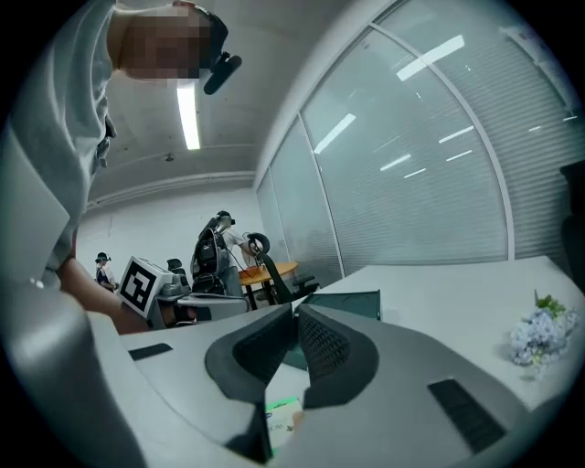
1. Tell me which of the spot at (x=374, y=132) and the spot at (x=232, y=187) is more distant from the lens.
spot at (x=232, y=187)
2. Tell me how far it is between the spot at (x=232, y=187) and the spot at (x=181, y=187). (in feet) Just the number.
4.7
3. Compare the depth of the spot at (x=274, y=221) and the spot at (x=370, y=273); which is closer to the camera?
spot at (x=370, y=273)
